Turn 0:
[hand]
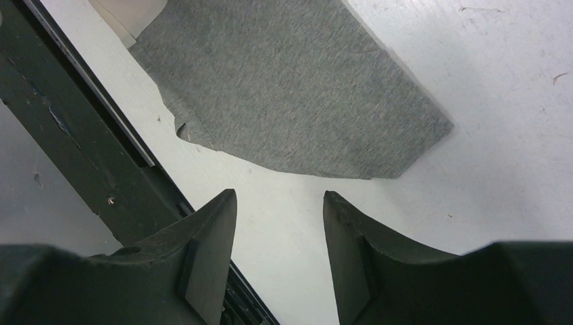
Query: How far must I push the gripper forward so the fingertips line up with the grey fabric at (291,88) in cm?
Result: 10.7 cm
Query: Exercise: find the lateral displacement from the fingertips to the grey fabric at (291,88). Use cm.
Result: Right: 0.8 cm
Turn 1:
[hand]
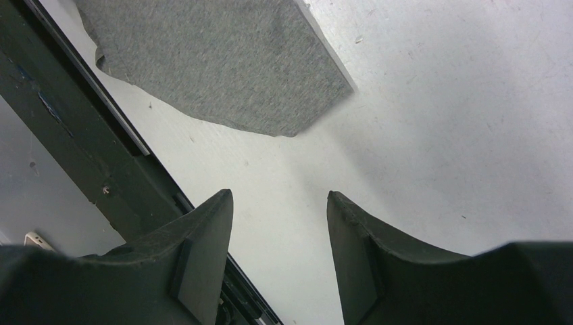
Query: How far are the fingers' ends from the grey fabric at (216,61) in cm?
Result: 12.8 cm
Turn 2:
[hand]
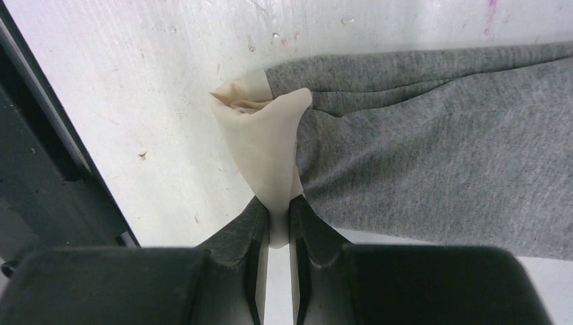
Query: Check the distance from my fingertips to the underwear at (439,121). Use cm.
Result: 8.0 cm
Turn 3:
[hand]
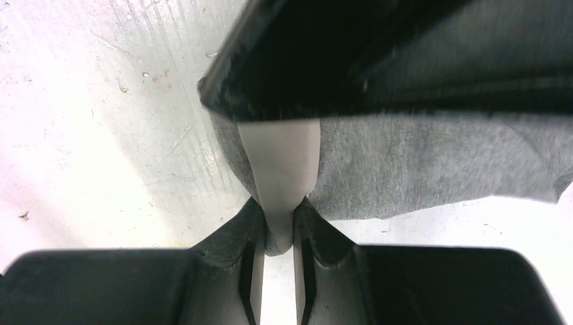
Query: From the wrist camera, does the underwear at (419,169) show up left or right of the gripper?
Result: Right
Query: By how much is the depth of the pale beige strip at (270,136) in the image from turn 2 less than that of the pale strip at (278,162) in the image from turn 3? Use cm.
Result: 2.1 cm
